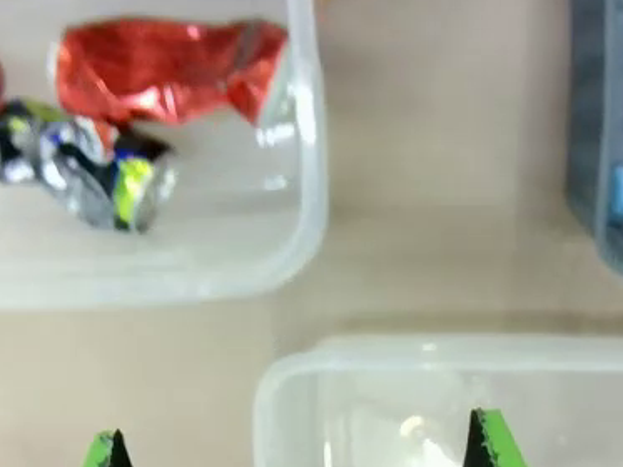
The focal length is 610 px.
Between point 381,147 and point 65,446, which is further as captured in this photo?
point 65,446

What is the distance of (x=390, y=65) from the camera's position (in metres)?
0.408

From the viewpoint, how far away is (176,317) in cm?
46.9

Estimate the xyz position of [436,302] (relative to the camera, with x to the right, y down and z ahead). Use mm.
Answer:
(91, 49, 431)

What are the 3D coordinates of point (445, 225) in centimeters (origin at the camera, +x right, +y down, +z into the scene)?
(9.4, -0.6, 42.0)

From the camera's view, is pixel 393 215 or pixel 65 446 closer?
pixel 393 215

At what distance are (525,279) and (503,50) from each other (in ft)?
0.529

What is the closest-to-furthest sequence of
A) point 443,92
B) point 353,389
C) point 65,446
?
point 443,92, point 353,389, point 65,446

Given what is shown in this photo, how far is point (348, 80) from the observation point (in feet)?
1.360

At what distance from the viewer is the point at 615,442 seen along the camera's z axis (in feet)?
1.390

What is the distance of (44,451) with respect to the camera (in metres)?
0.522

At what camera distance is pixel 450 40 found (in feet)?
1.305

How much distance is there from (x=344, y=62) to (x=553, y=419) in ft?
1.013

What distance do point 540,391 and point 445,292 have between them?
10.9 centimetres

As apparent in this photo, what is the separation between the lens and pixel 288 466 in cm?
41.9

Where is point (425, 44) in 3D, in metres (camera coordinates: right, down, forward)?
(0.078, -0.131, 0.401)

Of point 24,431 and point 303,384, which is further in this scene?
point 24,431

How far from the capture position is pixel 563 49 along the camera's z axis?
1.262 ft

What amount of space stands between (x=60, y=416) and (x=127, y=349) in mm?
109

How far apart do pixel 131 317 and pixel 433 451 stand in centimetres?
26.7

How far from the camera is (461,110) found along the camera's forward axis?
404 millimetres

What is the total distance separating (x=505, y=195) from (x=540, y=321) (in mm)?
96

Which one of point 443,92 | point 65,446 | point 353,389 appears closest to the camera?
point 443,92
